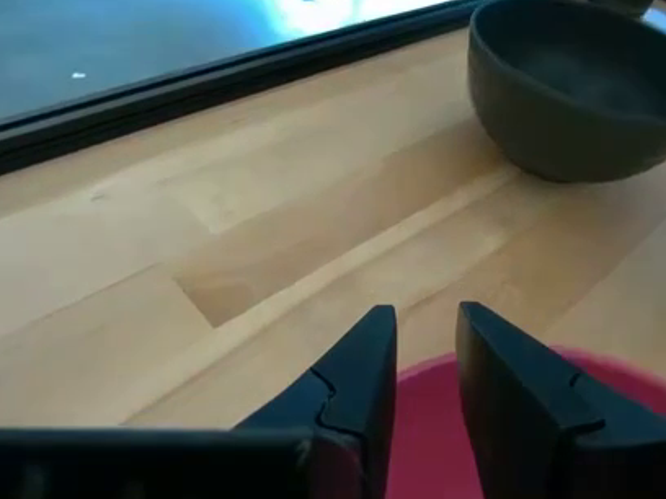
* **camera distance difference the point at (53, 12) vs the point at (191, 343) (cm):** 185.5
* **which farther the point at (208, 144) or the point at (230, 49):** point at (230, 49)
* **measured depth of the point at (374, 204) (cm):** 29.7
